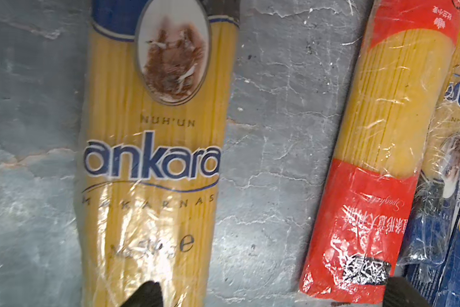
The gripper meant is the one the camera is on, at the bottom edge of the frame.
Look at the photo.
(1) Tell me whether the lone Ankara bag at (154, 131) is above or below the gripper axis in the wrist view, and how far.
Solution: 1.5 cm up
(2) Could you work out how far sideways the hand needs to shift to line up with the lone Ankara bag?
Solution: 6.1 cm to the left
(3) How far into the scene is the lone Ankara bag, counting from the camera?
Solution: 15.8 cm
